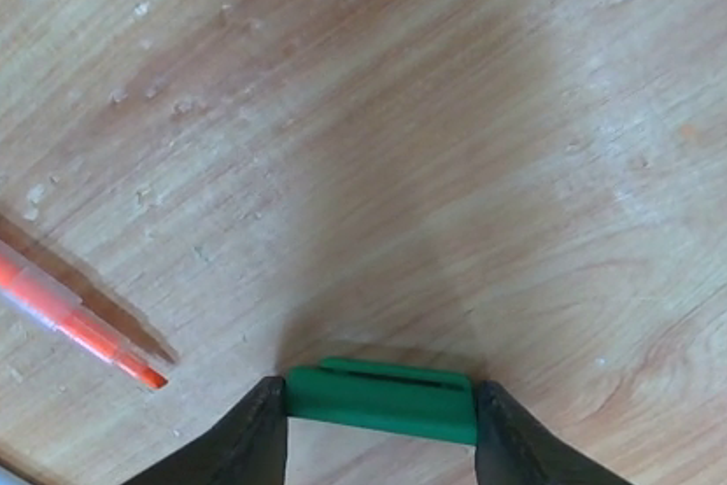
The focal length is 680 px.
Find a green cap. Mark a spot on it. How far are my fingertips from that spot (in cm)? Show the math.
Where the fingertips would meet: at (359, 395), depth: about 14.9 cm
Green cap: at (381, 398), depth: about 14.4 cm
Ahead = object depth - fingertip depth = 14.4 - 14.9 = -0.5 cm
Right of the fingertips: about 0.5 cm
Down from the fingertips: about 0.0 cm
Total distance = sqrt(ahead^2 + right^2 + down^2) = sqrt((-0.5)^2 + 0.5^2 + 0.0^2) = 0.7 cm
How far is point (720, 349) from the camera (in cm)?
14.2
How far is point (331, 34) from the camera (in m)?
0.117
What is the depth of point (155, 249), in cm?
13.9
